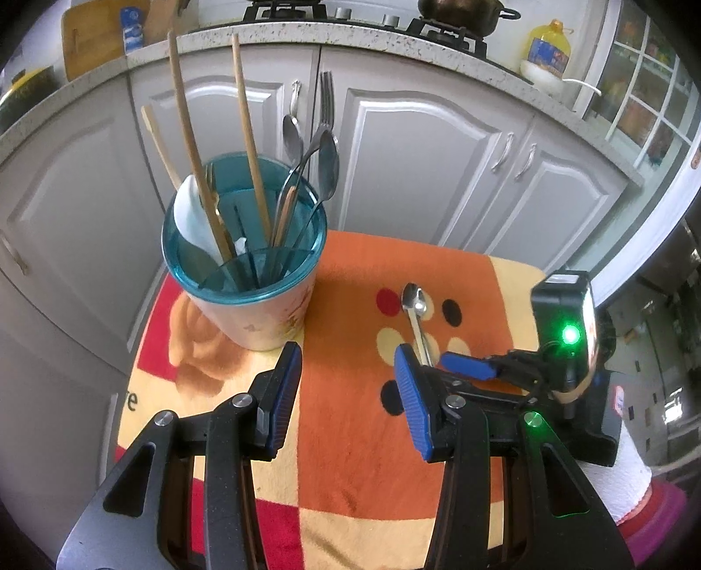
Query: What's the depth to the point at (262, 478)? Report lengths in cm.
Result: 18cm.
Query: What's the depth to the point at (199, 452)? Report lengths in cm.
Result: 6cm.
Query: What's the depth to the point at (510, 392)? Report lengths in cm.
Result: 25cm.
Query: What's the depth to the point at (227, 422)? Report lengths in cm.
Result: 7cm.
